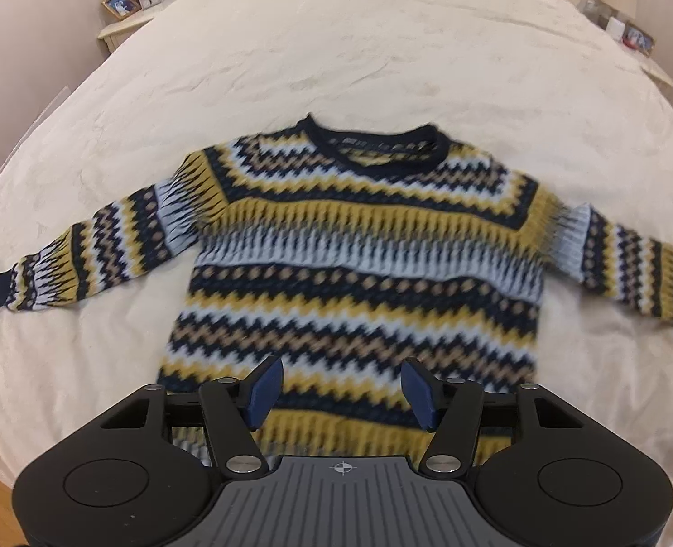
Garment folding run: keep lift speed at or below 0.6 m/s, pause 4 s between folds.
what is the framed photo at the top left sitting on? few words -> on a small bedside table
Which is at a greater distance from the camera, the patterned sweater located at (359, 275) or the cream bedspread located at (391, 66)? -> cream bedspread
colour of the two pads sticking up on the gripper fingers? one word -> Blue
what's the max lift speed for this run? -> The max lift speed is 0.6 m/s.
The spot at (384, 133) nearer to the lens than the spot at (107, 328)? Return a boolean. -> False
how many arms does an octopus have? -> An octopus has eight arms.
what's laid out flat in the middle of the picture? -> It's a patterned knit sweater.
